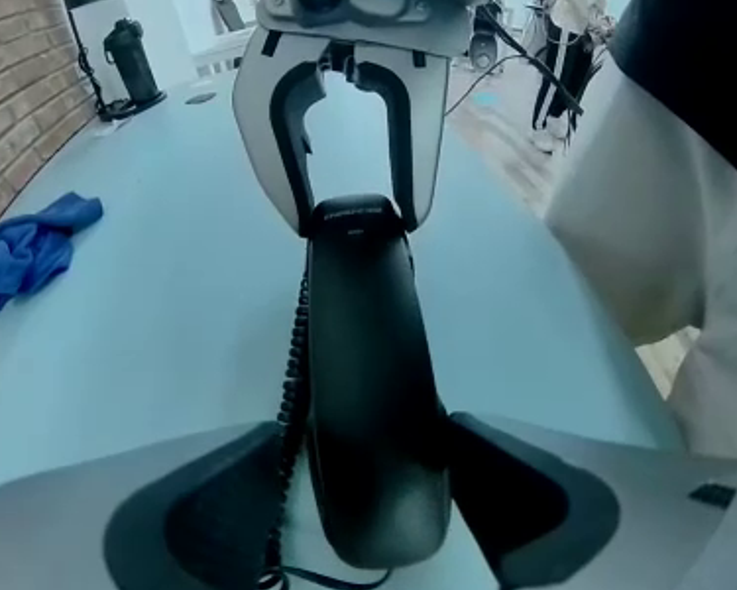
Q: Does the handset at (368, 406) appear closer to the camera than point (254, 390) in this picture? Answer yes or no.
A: yes
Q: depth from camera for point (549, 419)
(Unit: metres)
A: Around 0.141 metres.
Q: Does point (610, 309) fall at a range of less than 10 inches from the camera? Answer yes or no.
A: yes
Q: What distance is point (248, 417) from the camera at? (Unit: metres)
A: 0.153 metres or so.
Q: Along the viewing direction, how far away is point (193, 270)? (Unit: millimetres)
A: About 215 millimetres.
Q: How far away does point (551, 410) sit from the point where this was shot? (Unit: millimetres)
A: Point (551, 410) sits about 144 millimetres away.
